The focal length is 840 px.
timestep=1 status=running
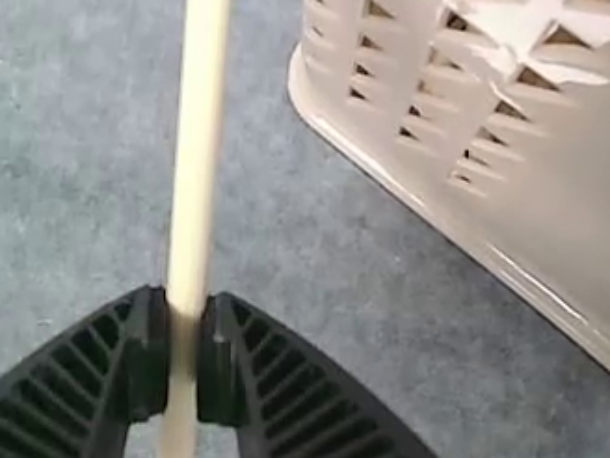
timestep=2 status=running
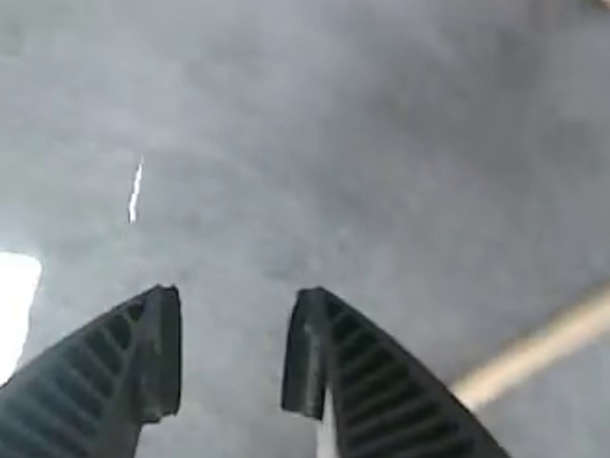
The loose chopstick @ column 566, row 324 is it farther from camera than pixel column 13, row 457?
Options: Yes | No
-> Yes
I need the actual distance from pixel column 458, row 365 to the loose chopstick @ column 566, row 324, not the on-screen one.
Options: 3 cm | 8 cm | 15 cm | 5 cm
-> 3 cm
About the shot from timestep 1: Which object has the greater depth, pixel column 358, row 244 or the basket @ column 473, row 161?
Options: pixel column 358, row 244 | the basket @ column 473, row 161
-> pixel column 358, row 244
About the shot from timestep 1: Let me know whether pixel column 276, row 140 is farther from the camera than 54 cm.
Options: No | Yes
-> No
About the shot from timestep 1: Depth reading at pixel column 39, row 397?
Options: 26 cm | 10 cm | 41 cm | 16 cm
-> 10 cm
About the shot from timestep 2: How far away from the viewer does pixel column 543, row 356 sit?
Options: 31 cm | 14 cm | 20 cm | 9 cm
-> 20 cm
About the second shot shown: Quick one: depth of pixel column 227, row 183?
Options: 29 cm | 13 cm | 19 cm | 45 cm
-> 19 cm
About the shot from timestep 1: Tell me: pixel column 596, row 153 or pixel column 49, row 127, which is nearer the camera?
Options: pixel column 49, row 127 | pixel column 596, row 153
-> pixel column 596, row 153
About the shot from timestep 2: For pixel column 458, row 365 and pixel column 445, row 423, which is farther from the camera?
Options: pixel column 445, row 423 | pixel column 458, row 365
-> pixel column 458, row 365
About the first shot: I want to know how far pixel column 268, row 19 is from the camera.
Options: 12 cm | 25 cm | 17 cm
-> 25 cm
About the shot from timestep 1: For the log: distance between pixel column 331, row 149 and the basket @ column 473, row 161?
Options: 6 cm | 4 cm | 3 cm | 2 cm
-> 6 cm
